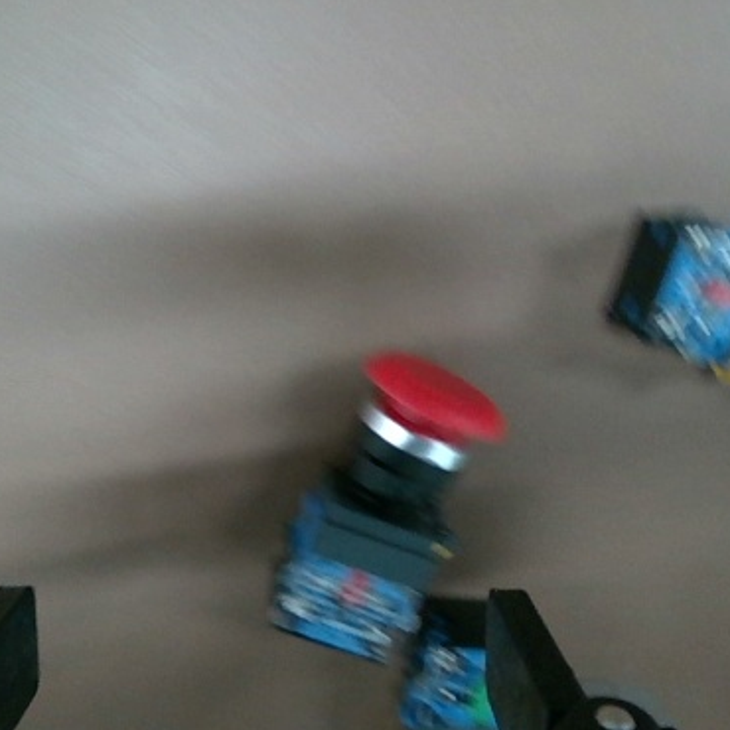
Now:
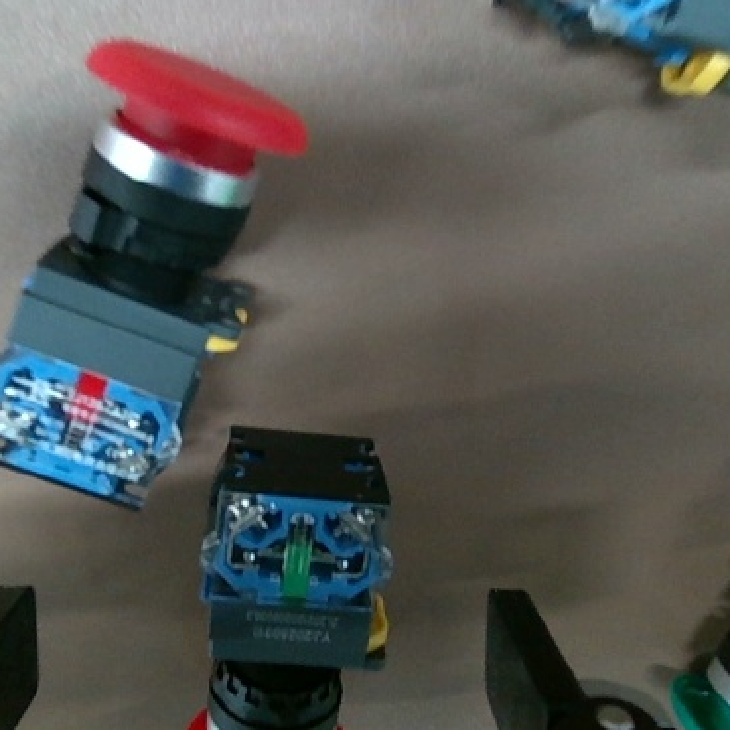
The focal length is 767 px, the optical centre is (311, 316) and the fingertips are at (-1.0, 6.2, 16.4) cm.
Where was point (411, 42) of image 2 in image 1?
[546, 337]
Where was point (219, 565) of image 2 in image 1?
[431, 700]
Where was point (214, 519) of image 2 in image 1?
[421, 666]
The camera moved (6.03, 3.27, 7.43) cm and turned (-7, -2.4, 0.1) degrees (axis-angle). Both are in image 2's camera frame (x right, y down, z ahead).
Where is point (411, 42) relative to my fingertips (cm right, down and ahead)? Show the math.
In image 1: (546, 337)
Lens distortion: small
Corrected for the turn = (546, 337) rotated by (7, 2.4, -0.1) degrees = (583, 242)
Shift in y = 242 - 42 = 200 px
Pixels from centre = 242 - 316 = -74 px
Depth = (focal length × move down - pixels from centre × move ahead) / shift = (767 × 3.27 - (-74) × 7.43) / 200 = (2508.09 - (-549.82)) / 200 = 3057.91 / 200 = 15.3 cm
Right of the camera = (x - centre x) × depth / focal length = (411 - 311) × 15.3 / 767 = 2.0 cm
Down from the camera = (y - centre y) × depth / focal length = (42 - 316) × 15.3 / 767 = -5.5 cm
Offset = (right, down, depth) - fingertips = (2.0, -5.5, 15.3) - (-1.0, 6.2, 16.4) = (3.0, -11.7, -1.1) cm
Between the fingers? no
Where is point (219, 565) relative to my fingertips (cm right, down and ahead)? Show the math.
In image 1: (431, 700)
Lens distortion: small
Corrected for the turn = (431, 700) rotated by (7, 2.4, -0.1) degrees = (458, 591)
Shift in x = 458 - 219 = 239 px
Pixels from centre = 458 - 311 = 147 px
Depth = (focal length × move right - pixels from centre × move ahead) / shift = (767 × 6.03 - 147 × 7.43) / 239 = (4625.01 - 1092.21) / 239 = 3532.8 / 239 = 14.8 cm
Right of the camera = (x - centre x) × depth / focal length = (219 - 311) × 14.8 / 767 = -1.8 cm
Down from the camera = (y - centre y) × depth / focal length = (565 - 316) × 14.8 / 767 = 4.8 cm
Offset = (right, down, depth) - fingertips = (-1.8, 4.8, 14.8) - (-1.0, 6.2, 16.4) = (-0.8, -1.4, -1.6) cm
Between the fingers? maybe
